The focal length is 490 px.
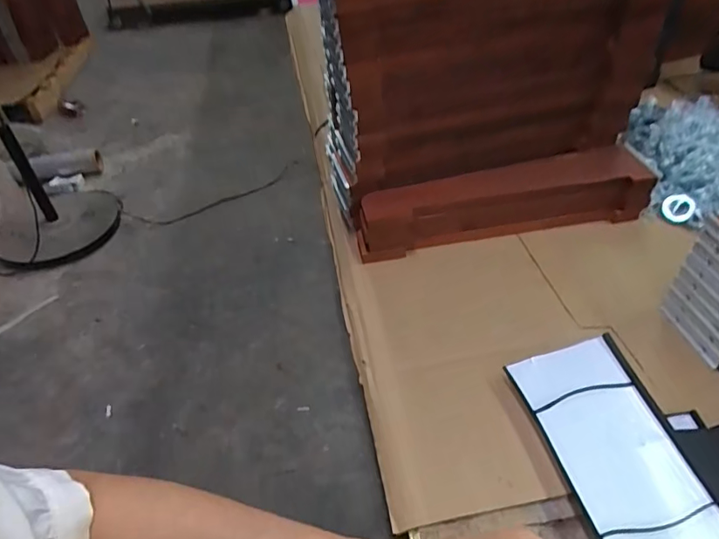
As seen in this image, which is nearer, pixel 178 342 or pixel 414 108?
pixel 414 108

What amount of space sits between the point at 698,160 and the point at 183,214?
5.447 ft

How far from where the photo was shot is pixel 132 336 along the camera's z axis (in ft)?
4.60

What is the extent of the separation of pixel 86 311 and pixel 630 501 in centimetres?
151.9

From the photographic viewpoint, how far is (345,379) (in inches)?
51.62

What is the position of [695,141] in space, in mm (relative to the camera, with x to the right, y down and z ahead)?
(456, -173, 669)

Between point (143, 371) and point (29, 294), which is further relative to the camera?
point (29, 294)

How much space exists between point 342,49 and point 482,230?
0.27 metres

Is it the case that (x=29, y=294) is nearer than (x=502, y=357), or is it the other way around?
(x=502, y=357)

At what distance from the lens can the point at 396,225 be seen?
560 mm

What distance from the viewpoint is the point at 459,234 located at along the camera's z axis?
596 mm

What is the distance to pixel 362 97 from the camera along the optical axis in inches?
20.04

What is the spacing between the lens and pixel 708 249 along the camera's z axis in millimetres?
441

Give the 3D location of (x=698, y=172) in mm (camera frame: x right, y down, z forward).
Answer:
(437, -125, 637)

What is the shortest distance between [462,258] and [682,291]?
0.718 ft

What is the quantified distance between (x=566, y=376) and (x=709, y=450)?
11.3cm

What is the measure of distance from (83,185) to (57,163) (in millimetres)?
176

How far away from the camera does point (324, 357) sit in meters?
1.37

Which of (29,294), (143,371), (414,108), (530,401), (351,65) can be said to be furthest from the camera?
(29,294)

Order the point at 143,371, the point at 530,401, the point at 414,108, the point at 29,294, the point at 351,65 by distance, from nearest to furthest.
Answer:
the point at 530,401 → the point at 351,65 → the point at 414,108 → the point at 143,371 → the point at 29,294

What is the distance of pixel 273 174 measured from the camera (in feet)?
8.24

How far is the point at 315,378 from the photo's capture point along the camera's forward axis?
52.35 inches

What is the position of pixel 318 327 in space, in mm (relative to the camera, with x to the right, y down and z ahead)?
(-118, 169, 1437)
